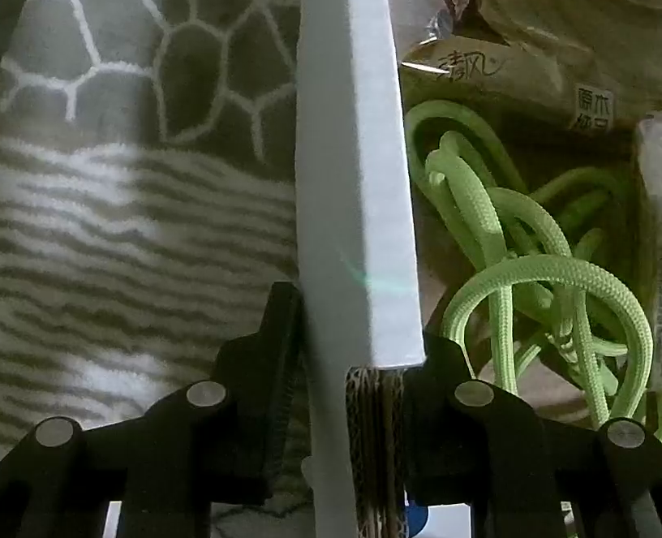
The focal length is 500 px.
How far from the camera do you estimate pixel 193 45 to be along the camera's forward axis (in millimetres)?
138

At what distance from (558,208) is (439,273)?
4.2cm

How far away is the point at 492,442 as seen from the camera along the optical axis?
7.1 cm

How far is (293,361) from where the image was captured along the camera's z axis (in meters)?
0.100

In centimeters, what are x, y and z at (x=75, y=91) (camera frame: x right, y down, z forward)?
(-7.6, -4.9, 12.7)

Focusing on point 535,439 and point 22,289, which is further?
point 22,289

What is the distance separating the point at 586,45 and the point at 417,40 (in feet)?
0.172

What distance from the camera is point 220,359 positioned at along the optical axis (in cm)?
9.5

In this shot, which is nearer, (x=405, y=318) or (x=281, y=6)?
(x=405, y=318)

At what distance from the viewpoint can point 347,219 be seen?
0.280 ft

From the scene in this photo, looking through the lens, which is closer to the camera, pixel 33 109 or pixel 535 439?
pixel 535 439

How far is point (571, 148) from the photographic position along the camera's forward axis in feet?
0.444

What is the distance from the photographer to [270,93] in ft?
0.468

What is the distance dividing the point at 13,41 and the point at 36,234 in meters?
0.065

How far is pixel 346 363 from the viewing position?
86 millimetres

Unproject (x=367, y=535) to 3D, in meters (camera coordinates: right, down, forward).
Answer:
(0.006, 0.046, 0.077)

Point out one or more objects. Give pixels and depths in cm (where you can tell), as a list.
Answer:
- grey patterned blanket [152,40]: 13.5 cm
- green cord [517,267]

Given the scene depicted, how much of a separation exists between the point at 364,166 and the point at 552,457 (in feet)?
0.187
